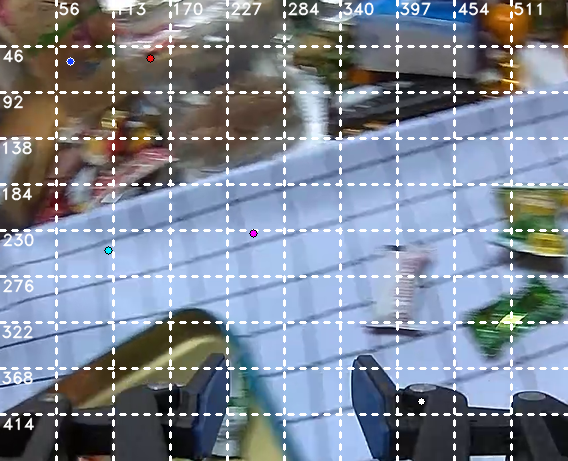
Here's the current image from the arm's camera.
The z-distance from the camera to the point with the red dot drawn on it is 380 millimetres.
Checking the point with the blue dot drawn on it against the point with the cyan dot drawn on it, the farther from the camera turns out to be the point with the blue dot drawn on it.
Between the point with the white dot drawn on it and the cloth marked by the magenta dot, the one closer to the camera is the point with the white dot drawn on it.
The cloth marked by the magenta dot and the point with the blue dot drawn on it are 389 millimetres apart.
